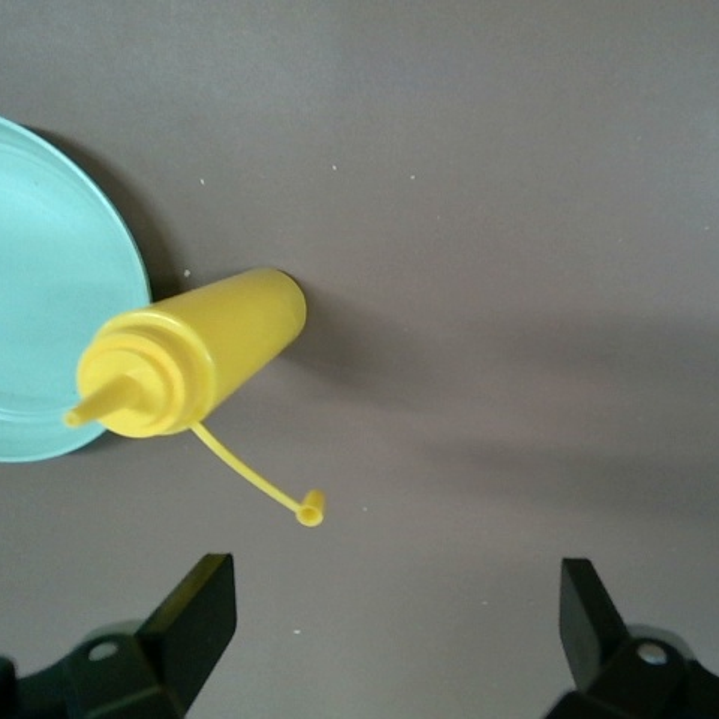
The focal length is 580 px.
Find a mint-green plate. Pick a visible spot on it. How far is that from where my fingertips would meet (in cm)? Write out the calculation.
Where the fingertips would meet: at (403, 573), depth ≈ 16.4 cm
Mint-green plate: at (50, 261), depth ≈ 32.8 cm
Forward = object depth - fingertip depth = 32.8 - 16.4 = 16.4 cm
Right of the fingertips ≈ -21.3 cm
Down from the fingertips ≈ -11.7 cm
Total distance = √(forward² + right² + down²) = √(16.4² + (-21.3)² + (-11.7)²) = 29.3 cm
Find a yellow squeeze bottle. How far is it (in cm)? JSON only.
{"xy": [162, 363], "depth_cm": 19.4}
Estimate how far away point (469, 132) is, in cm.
30.9
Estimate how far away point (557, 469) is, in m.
0.363
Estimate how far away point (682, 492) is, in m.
0.365
